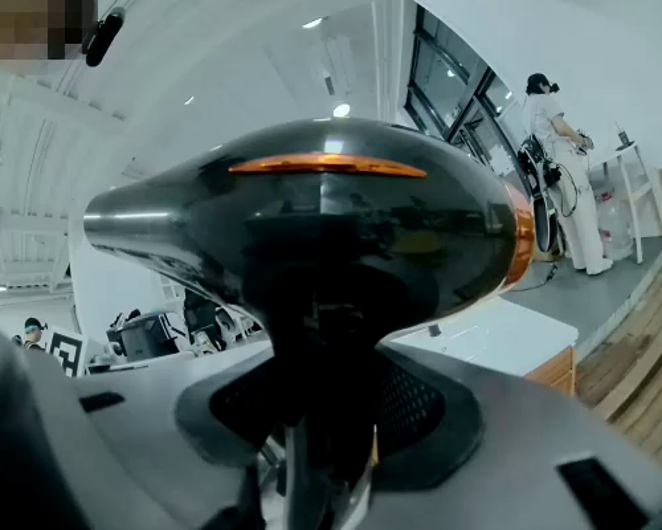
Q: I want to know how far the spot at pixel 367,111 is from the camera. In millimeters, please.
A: Approximately 5161 millimeters.
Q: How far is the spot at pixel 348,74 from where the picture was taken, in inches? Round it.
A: The spot at pixel 348,74 sits about 146 inches away.
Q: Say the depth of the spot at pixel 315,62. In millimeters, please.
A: That's 3184 millimeters.
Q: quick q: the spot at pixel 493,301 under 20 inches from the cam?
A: no
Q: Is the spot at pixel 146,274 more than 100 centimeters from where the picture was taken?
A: yes
